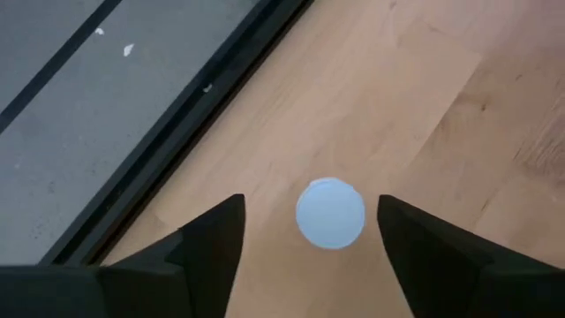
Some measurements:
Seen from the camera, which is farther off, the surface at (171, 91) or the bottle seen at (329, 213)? The surface at (171, 91)
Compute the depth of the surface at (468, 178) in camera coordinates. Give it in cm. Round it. 16 centimetres
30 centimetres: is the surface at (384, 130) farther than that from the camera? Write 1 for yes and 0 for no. 0
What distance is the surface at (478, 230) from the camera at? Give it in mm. 155 millimetres
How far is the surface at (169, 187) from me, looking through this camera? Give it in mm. 177 millimetres
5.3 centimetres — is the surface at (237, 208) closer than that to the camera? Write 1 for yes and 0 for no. 0
